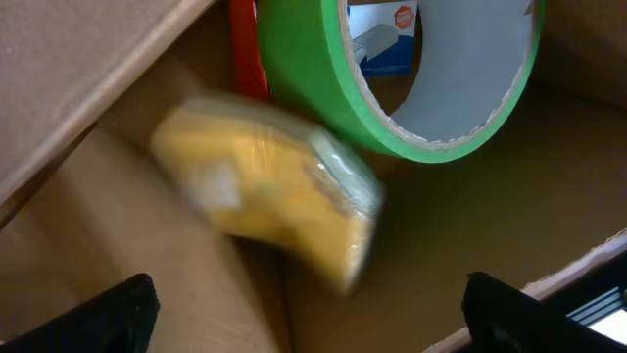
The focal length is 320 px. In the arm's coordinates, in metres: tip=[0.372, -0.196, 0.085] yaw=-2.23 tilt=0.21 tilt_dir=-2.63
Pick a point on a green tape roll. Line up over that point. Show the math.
Green tape roll: pixel (480, 32)
Going straight down, the gripper lands at: (293, 213)
Gap right in the picture ≈ 0.077 m
Gap up in the picture ≈ 0.064 m
Picture right, in the arm's axes = (cos(yaw), sin(yaw)) = (cos(-2.23), sin(-2.23)) = (-0.612, -0.790)
Picture up, in the arm's axes = (-sin(yaw), cos(yaw)) = (0.790, -0.612)
Move = gap right × picture right + gap up × picture up = 0.077 × (-0.612, -0.790) + 0.064 × (0.790, -0.612) = (0.003, -0.100) m
Target = tip + move = (0.372, -0.196) + (0.003, -0.100) = (0.375, -0.296) m
Length of the move = √(0.003² + (-0.100)²) = 0.100 m
Already lined up (within 0.02 m)? 0.100 ≥ 0.02, so no
